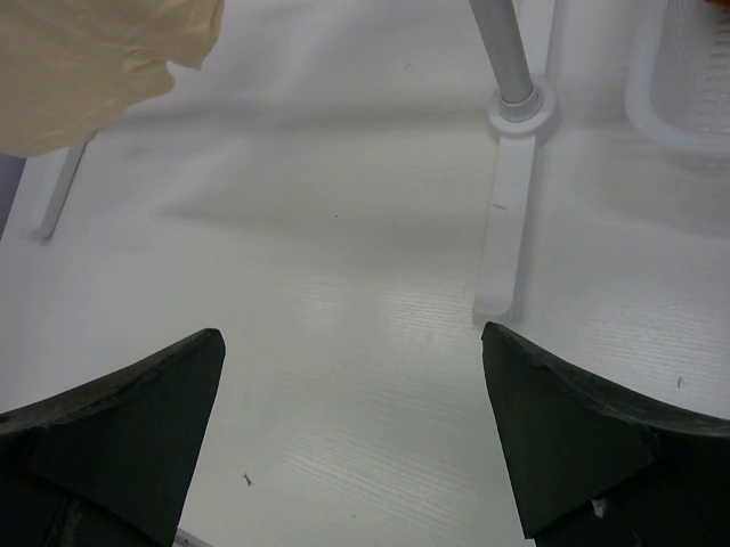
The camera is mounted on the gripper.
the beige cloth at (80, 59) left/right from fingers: Left: 0.232 meters.
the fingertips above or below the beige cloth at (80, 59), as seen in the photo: Below.
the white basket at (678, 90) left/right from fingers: Right: 0.246 meters.
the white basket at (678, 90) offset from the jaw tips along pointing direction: 0.248 meters.
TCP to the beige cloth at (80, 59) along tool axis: 0.296 meters.
